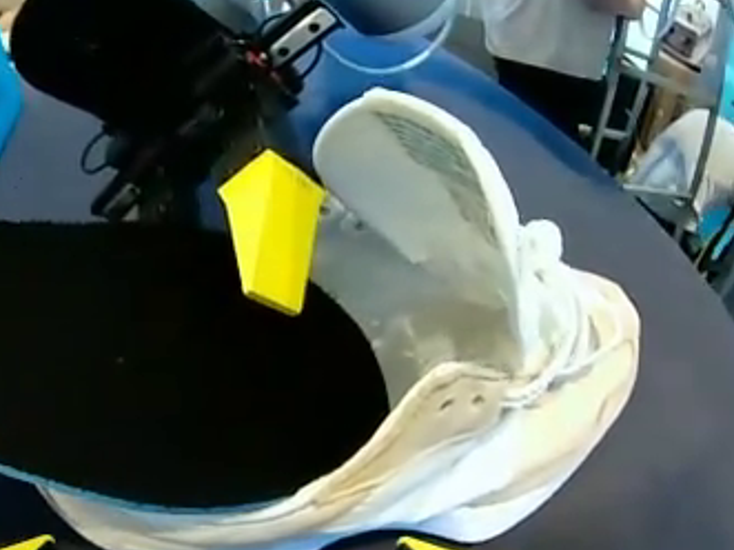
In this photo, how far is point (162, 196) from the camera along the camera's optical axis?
164 millimetres

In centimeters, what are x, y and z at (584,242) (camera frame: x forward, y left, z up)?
(36.8, -18.6, 3.4)

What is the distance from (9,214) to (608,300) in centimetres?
43.5

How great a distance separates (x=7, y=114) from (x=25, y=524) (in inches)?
19.89

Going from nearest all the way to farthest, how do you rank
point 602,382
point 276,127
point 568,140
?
point 276,127 < point 602,382 < point 568,140

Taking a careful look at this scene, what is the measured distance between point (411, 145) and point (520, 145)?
1.329ft

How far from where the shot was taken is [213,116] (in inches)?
6.12

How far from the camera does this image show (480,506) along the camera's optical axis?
0.172 metres

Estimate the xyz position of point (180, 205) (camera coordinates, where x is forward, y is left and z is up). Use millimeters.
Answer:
(163, 67, 27)

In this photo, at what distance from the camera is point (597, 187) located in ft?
1.468

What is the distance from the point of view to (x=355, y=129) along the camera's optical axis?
12.7 centimetres

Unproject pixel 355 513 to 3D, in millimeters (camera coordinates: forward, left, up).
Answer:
(126, 0, -69)

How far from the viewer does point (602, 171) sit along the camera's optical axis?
0.480m

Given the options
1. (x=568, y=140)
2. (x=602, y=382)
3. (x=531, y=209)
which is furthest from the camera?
(x=568, y=140)

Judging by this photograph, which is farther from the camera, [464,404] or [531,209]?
[531,209]

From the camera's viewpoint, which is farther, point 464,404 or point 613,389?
point 613,389

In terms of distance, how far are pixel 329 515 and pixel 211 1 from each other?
20.0 cm

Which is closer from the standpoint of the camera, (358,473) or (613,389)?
(358,473)

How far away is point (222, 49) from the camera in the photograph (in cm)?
15.9

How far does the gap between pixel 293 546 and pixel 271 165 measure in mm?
131

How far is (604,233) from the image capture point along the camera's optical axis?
1.262 ft

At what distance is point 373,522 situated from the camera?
0.139 meters

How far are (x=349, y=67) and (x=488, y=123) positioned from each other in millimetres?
206
